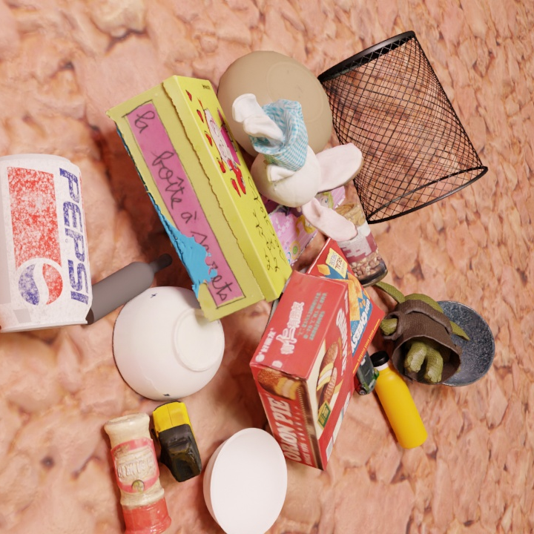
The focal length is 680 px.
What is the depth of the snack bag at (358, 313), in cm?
85.5
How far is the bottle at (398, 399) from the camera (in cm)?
95.6
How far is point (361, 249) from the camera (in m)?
0.890
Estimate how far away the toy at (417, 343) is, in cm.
95.9
